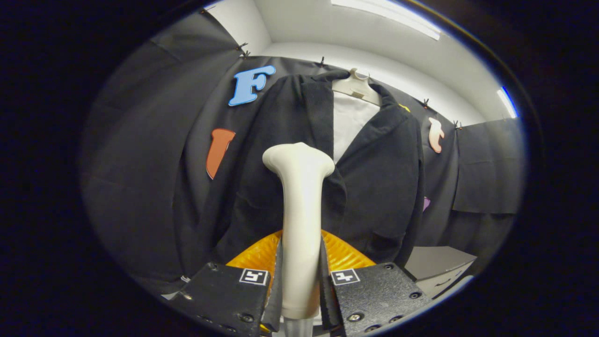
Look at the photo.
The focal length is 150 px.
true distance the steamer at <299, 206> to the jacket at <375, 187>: 18.5cm.
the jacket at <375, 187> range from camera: 25.4cm.
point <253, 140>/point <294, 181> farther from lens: Point <253, 140>.
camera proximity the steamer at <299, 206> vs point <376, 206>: The steamer at <299, 206>.
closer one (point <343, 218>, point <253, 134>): Point <343, 218>.
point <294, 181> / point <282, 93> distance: 26.1cm.
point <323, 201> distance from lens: 24.8cm.
